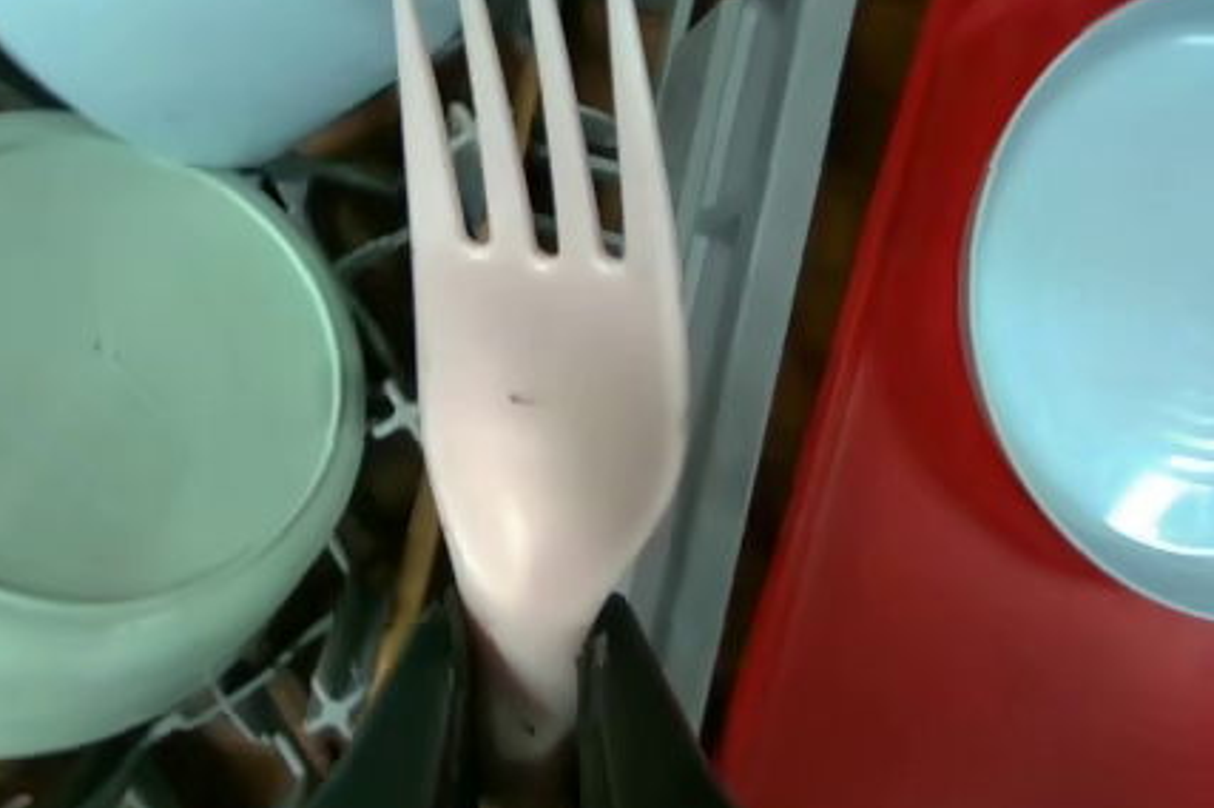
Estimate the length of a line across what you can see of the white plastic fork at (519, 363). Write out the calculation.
Real size ≈ 2.7 cm
Edges: (418, 370), (687, 353)
Size in pixels = sqrt((687 - 418)^2 + (370 - 353)^2) = 270 px
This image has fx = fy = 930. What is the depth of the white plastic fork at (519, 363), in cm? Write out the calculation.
Distance = focal length * real size / size in pixels = 930 * 2.7 / 270 = 9.3 cm
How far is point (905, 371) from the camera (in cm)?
26.9
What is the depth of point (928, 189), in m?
0.272
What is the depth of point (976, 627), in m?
0.268
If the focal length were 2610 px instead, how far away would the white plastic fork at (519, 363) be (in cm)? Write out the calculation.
Distance = focal length * real size / size in pixels = 2610 * 2.7 / 270 = 26.1 cm
